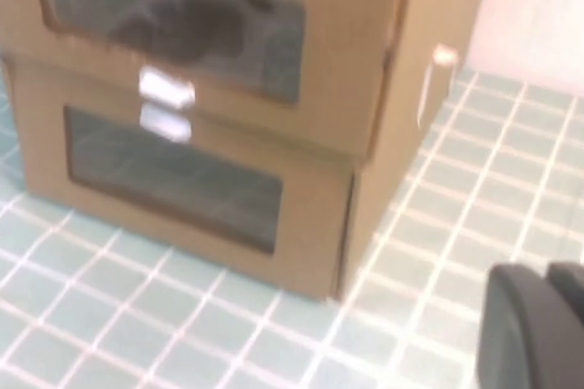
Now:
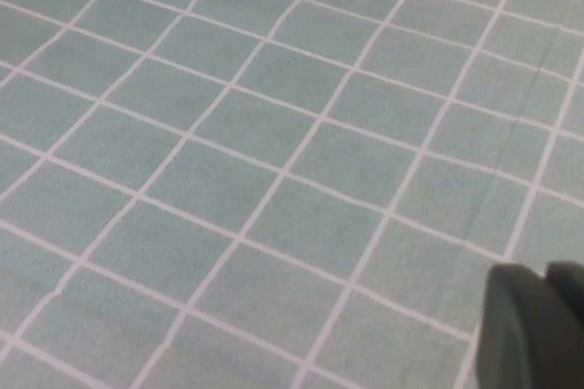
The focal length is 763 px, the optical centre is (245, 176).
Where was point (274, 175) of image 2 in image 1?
out of view
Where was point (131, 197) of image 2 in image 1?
out of view
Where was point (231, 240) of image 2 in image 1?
out of view
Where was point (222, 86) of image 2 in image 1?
out of view
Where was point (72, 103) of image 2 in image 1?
out of view
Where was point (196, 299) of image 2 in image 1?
out of view
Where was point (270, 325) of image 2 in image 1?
out of view
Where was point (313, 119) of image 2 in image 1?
out of view
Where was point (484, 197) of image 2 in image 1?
out of view
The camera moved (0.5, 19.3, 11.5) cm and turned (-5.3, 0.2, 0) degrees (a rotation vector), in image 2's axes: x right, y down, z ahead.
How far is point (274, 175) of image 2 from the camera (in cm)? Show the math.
Match in image 1: out of view, so can't triangulate
Depth: about 32.7 cm
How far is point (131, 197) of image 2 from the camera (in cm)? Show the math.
Match in image 1: out of view, so can't triangulate
Depth: about 31.8 cm
